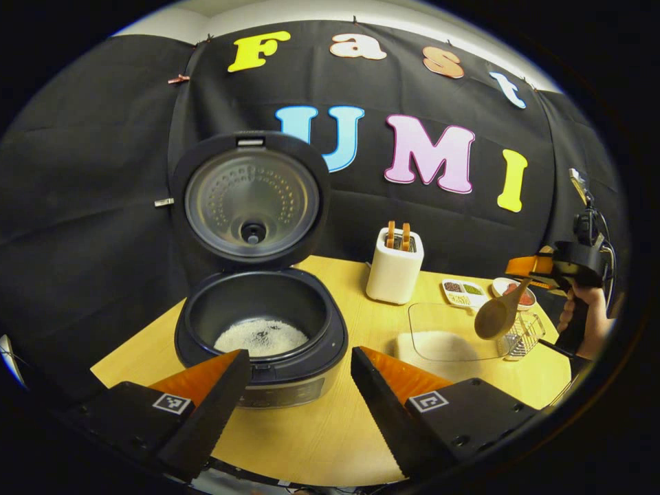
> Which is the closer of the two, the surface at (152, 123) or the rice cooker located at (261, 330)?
The rice cooker located at (261, 330).
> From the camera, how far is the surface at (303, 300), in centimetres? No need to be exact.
36 cm.
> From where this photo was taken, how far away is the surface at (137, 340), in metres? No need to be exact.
0.29 m.
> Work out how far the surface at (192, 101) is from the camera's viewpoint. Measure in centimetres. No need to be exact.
67 cm.
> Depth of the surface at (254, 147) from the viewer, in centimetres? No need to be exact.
24 cm.
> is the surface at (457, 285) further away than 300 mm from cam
Yes.
